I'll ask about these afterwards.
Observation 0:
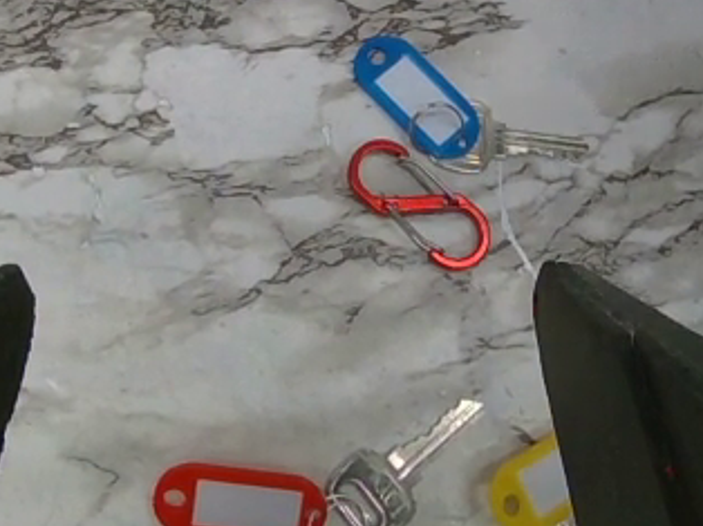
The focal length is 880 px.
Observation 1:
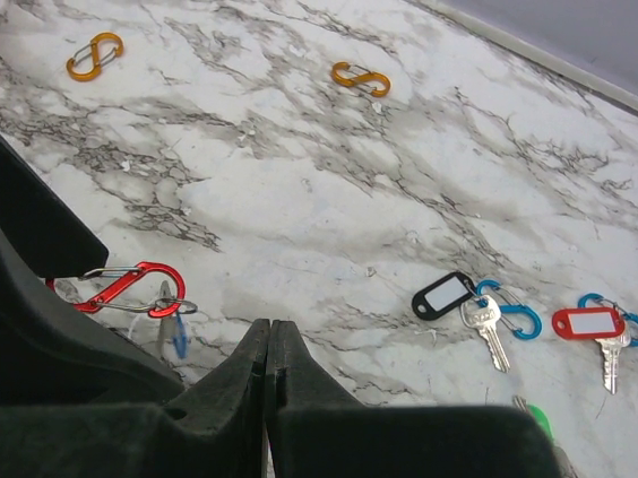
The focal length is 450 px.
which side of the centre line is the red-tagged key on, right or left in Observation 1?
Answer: right
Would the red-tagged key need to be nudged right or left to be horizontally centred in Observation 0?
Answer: right
